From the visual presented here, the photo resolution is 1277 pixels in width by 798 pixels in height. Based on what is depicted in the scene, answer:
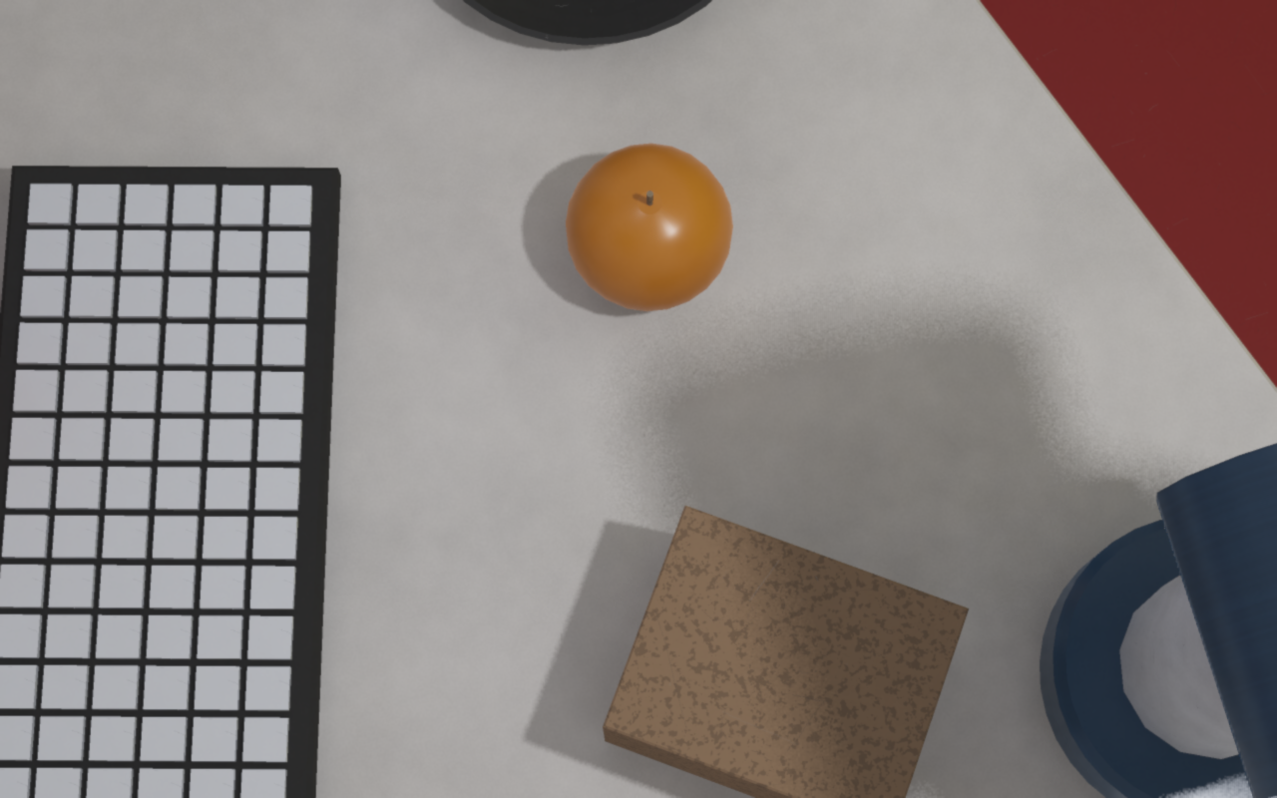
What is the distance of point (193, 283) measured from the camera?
840mm

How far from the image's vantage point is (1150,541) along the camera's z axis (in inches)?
31.44

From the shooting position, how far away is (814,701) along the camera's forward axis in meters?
0.756

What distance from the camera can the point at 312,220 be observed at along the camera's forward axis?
2.788ft

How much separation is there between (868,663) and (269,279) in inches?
10.93

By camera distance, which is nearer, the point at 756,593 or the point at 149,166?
the point at 756,593

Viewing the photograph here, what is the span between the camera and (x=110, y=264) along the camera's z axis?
84.2 centimetres

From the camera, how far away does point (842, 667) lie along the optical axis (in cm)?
75.8

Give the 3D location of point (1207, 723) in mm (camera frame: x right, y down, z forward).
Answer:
(190, 109, 720)

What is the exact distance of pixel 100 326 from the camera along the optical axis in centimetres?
83.6

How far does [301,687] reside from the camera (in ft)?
2.645

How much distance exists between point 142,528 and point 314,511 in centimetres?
6.5

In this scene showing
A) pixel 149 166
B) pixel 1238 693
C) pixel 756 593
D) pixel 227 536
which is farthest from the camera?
pixel 149 166

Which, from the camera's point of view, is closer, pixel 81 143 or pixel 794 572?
pixel 794 572

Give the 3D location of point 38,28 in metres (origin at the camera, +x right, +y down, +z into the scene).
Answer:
(-0.247, -0.152, 0.884)

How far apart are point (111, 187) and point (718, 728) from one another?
32.4 cm

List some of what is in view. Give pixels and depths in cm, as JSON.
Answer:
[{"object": "keyboard", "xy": [165, 479], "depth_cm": 82.2}]

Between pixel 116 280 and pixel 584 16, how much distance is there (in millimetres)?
214
